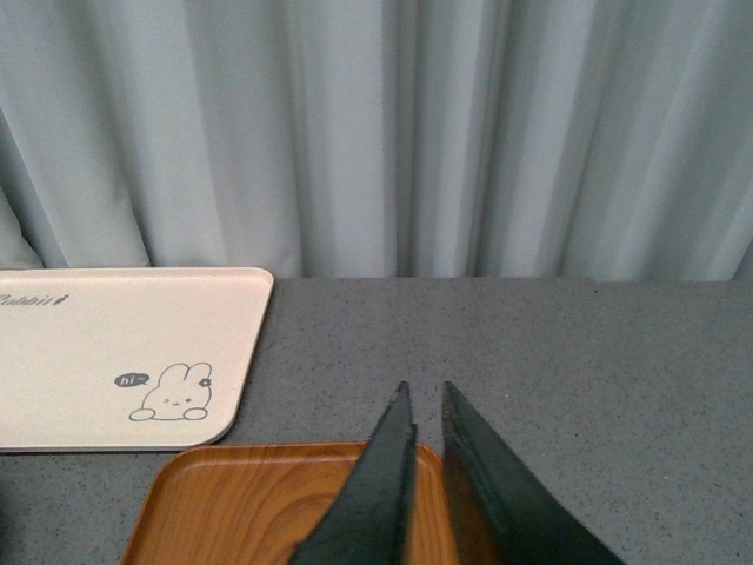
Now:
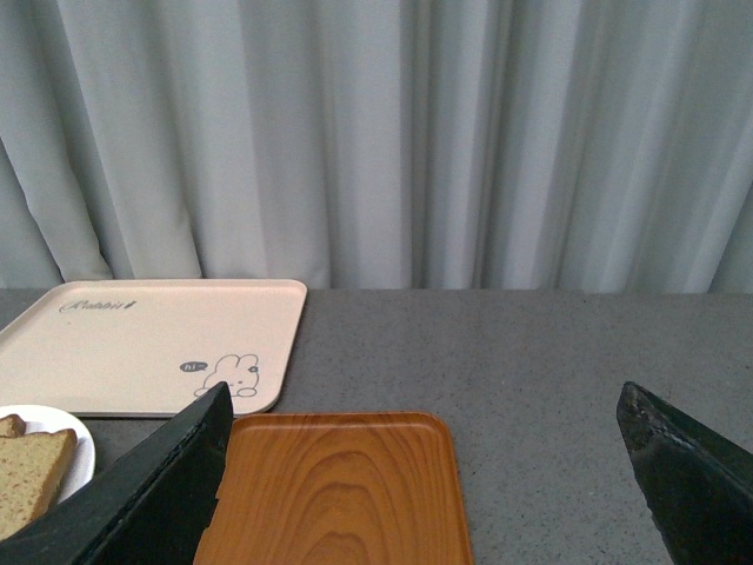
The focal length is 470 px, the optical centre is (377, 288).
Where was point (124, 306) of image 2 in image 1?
[52, 302]
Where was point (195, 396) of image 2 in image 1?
[131, 420]
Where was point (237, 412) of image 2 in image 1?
[180, 443]
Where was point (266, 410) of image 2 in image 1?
[217, 439]
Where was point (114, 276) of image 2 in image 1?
[43, 262]
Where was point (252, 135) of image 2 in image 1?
[198, 93]
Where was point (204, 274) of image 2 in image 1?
[151, 261]
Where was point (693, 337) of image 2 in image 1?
[723, 334]
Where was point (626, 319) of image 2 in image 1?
[644, 313]
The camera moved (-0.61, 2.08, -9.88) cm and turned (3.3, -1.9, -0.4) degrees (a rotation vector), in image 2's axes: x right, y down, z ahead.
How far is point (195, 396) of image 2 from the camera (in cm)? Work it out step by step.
In image 1: (131, 420)
Lens distortion: small
With the camera's turn undone = (131, 420) rotated by (-3.3, 1.9, 0.4) degrees = (145, 446)
Shift in x = 145 − 195 = -50 px
Pixels from centre = 145 − 377 = -232 px
Depth = (focal length × move right − pixels from centre × move ahead) / shift = (470 × (-0.61) − (-232) × (-9.88)) / (-50) = (-286.7 − 2292.16) / (-50) = -2578.86 / (-50) = 51.6 cm
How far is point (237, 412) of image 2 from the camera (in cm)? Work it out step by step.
In image 1: (180, 443)
Lens distortion: small
With the camera's turn undone = (180, 443) rotated by (-3.3, 1.9, 0.4) degrees = (193, 470)
Shift in y = 470 − 412 = 58 px
Pixels from centre = 470 − 288 = 182 px
Depth = (focal length × move down − pixels from centre × move ahead) / shift = (470 × 2.08 − 182 × (-9.88)) / 58 = (977.6 − (-1798.16)) / 58 = 2775.76 / 58 = 47.9 cm
